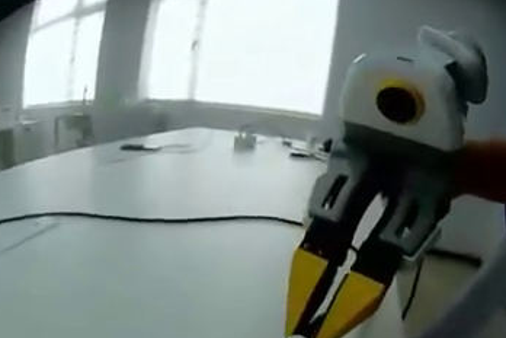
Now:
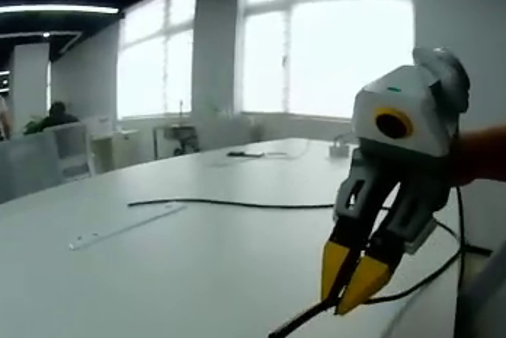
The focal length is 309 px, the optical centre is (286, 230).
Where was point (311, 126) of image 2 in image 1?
[217, 114]
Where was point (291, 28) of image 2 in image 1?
[206, 11]
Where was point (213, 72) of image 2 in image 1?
[120, 56]
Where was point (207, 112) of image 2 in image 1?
[110, 100]
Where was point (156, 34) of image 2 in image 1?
[68, 15]
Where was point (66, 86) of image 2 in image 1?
out of view
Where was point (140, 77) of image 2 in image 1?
[47, 62]
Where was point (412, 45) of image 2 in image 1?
[332, 34]
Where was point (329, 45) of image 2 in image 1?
[243, 30]
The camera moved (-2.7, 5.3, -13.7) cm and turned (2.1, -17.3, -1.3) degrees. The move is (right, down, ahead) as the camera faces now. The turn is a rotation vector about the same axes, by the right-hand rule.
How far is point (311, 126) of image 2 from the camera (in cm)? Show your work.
Match in image 1: (217, 114)
Lens distortion: too large to triangulate
Depth ≈ 276.0 cm
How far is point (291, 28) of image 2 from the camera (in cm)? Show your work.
Match in image 1: (206, 11)
Lens distortion: too large to triangulate
Depth ≈ 251.8 cm
